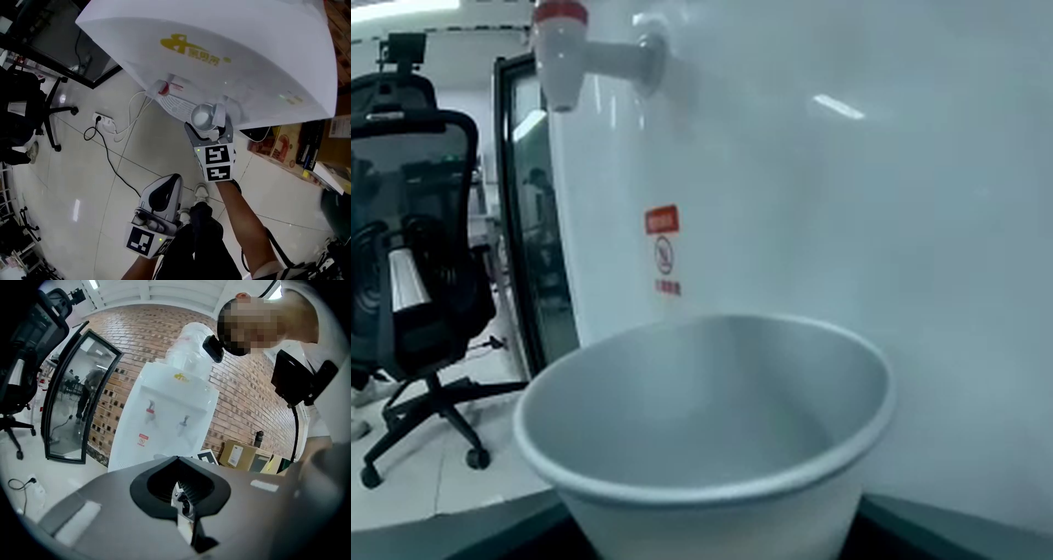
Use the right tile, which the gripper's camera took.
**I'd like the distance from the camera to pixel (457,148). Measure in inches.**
32 in

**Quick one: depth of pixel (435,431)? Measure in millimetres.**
933 mm

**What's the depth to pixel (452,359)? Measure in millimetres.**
825 mm

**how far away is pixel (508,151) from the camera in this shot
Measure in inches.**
28 in

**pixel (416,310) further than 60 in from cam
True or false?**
false

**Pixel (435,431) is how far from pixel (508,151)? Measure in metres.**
0.98 m

